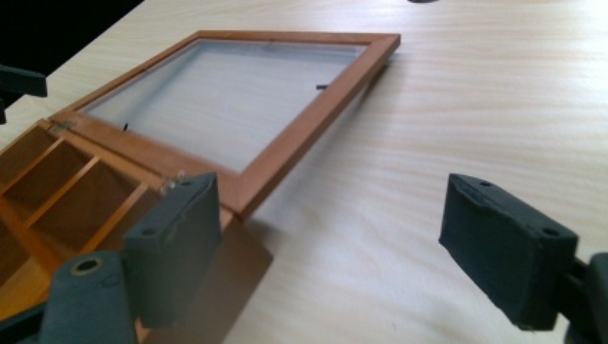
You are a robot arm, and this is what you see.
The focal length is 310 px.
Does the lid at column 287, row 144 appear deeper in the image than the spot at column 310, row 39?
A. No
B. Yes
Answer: A. No
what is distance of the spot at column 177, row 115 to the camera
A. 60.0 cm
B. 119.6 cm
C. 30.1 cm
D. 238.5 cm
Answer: C. 30.1 cm
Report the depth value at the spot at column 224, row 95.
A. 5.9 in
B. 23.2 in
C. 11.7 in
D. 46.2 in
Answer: C. 11.7 in
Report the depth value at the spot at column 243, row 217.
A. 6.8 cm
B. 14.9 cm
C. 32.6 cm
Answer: B. 14.9 cm
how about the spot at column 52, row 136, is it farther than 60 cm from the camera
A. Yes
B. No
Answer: B. No
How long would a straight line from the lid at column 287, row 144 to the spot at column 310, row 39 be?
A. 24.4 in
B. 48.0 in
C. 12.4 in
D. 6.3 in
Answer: D. 6.3 in
